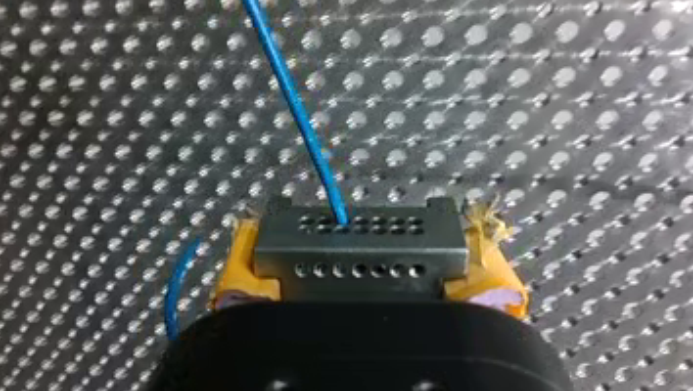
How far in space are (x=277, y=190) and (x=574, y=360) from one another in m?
0.191

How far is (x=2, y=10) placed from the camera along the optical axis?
0.330m

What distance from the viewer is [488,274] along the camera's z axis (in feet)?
0.404

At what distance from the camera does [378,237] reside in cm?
12.3

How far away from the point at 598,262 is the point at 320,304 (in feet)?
0.822

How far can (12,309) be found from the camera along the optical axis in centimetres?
41.6

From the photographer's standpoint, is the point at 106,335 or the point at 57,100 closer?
the point at 57,100

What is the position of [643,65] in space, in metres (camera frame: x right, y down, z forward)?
(0.133, -0.058, 0.262)

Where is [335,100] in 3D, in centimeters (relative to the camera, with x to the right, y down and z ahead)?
(-0.6, -4.9, 30.5)

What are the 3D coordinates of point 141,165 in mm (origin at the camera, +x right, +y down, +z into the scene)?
(-120, -18, 347)

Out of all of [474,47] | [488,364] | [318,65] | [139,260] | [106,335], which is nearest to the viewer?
[488,364]

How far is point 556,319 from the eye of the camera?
31.6 centimetres

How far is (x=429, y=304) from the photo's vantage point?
0.089 metres

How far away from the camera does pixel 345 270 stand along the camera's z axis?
122 millimetres

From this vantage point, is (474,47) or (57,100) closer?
(474,47)

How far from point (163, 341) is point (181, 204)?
4.07 inches

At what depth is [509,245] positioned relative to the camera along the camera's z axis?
1.010ft

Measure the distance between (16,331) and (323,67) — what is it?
11.92 inches

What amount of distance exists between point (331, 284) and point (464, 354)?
0.047m

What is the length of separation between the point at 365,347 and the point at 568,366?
283mm

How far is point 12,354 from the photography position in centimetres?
43.3

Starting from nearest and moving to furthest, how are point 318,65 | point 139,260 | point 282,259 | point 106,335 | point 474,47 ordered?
point 282,259, point 474,47, point 318,65, point 139,260, point 106,335

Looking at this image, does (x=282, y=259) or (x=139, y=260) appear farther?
(x=139, y=260)
